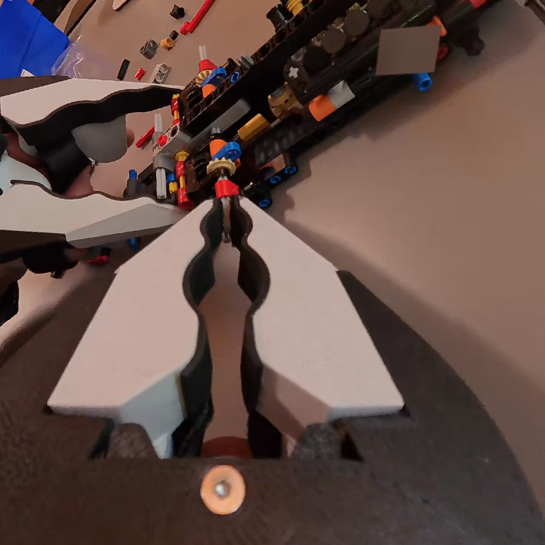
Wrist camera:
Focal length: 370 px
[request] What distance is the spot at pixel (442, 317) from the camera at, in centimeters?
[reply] 11.2 cm.
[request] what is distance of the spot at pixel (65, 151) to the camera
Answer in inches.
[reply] 7.7 in.
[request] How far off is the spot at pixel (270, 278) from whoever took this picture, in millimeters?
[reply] 94 mm.
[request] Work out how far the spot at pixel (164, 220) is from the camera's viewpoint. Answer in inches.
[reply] 6.8 in.
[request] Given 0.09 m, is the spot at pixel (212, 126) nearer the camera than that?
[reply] No.
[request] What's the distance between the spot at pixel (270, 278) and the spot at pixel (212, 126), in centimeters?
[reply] 9.9 cm.
